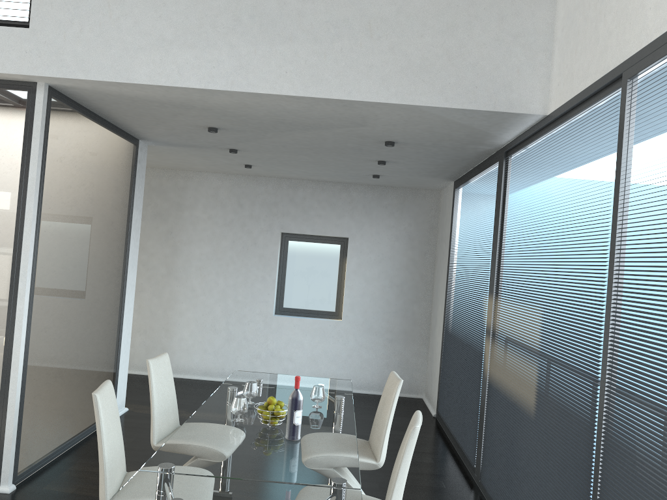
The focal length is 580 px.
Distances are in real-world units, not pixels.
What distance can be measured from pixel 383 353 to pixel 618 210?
17.0 feet

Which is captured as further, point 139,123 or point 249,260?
point 249,260

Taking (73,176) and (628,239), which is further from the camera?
(73,176)

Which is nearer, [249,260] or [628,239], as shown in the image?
[628,239]

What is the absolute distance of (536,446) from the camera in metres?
3.35

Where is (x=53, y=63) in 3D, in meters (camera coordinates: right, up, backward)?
(-1.79, 1.19, -3.68)

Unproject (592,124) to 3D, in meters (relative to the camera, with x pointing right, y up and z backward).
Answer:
(1.35, 0.66, -3.01)

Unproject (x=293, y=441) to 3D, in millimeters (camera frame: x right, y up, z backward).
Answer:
(-205, -983, -2959)

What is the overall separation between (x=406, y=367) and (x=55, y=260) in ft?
15.3

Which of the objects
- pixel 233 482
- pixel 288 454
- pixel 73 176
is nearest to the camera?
pixel 233 482

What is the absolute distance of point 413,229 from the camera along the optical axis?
7529mm

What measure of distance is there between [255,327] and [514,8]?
5.12 metres

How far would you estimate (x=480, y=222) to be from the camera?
17.2 ft

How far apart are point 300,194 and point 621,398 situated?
555 centimetres

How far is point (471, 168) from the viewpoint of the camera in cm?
574

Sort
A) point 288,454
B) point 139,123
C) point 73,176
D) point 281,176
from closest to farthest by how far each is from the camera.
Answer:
point 288,454 < point 73,176 < point 139,123 < point 281,176

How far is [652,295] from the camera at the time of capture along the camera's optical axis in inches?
88.4

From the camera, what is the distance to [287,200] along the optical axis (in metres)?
7.56

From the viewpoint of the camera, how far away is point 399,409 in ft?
22.3

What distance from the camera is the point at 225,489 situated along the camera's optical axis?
2297mm

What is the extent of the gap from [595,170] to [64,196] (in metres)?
3.55

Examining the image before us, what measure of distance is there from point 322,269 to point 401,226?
1.20m

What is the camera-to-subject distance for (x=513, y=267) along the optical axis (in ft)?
13.7
